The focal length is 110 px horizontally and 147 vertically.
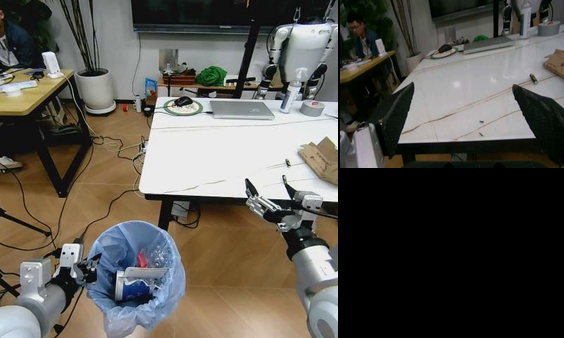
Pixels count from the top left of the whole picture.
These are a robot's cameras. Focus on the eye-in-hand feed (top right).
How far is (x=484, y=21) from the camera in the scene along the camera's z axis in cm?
240.9

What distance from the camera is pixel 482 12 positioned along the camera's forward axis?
2.348m

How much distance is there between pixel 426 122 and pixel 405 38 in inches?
93.03

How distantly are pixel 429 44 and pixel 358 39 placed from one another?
130.6 centimetres

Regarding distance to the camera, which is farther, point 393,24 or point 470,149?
point 393,24

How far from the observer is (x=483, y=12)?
2.348m

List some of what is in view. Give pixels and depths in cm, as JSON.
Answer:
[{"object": "tabletop", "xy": [480, 88], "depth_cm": 39.9}]

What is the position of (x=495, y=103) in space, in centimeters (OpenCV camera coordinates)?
(12.7, 4.0, 32.0)

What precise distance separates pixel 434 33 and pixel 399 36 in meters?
0.883

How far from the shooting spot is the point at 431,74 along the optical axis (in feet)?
1.894

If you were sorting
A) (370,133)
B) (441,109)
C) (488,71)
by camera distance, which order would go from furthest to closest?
(488,71), (441,109), (370,133)

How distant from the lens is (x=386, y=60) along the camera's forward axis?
1511mm

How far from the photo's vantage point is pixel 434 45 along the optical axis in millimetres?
2632

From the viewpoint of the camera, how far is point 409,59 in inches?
92.17

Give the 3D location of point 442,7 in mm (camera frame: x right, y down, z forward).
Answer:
(-181, -1174, 2266)

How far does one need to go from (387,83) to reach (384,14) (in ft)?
4.066

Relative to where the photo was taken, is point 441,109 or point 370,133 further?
point 441,109

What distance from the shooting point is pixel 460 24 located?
96.48 inches
